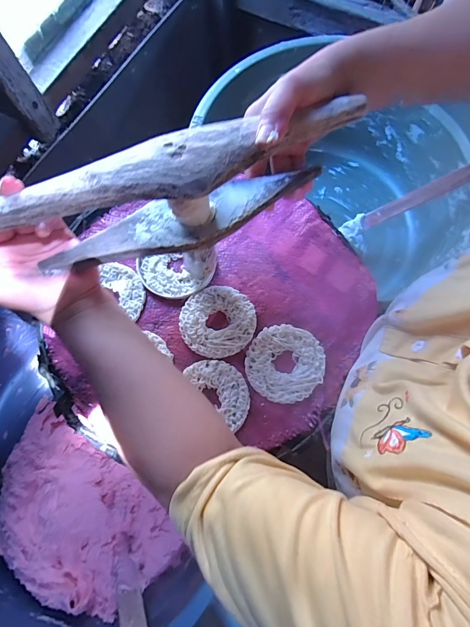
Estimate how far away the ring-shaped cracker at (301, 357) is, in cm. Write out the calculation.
Opposite edges: (244, 363), (325, 363)
Real span ≈ 8.4 cm
Apparent span = 325 − 244 = 81 px
Focal length ≈ 340 px
Distance = focal length × real span / apparent span = 340 × 8.4 / 81 = 35.3 cm
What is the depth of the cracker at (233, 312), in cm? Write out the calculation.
Opposite edges: (178, 322), (256, 322)
Real span ≈ 8.5 cm
Apparent span = 256 − 178 = 78 px
Distance = focal length × real span / apparent span = 340 × 8.5 / 78 = 37.1 cm
